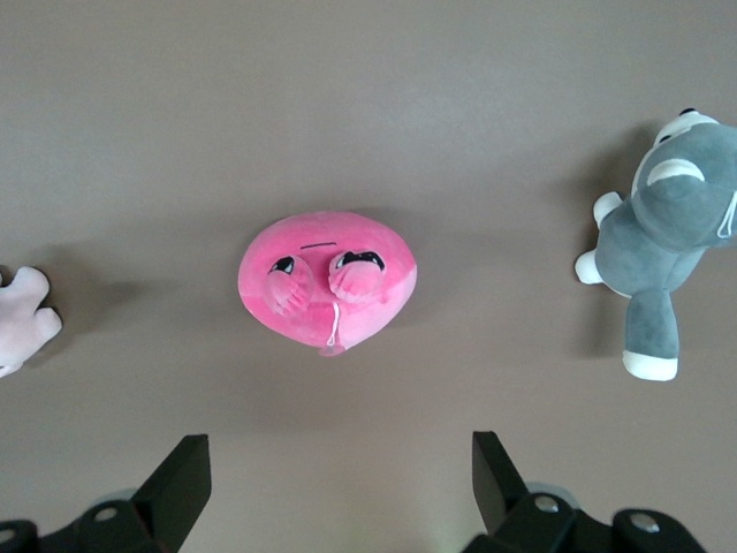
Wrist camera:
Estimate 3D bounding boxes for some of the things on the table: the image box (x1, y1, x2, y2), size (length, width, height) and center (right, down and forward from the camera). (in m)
- pink plush toy: [238, 212, 417, 356]; [0.162, 0.142, 0.195]; [-0.043, 0.000, 0.457] m

